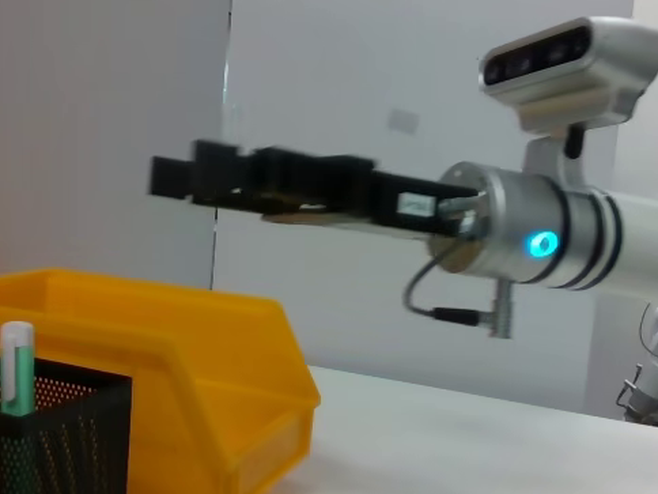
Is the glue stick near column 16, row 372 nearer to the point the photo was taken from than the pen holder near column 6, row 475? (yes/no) No.
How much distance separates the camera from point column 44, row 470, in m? Approximately 0.322 metres.
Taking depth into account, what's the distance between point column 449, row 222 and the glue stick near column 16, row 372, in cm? Approximately 21.3 centimetres.
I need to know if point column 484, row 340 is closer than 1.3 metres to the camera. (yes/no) Yes.
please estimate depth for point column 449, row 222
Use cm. Approximately 39.5 centimetres.
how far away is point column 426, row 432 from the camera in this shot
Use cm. Approximately 68.4 centimetres.
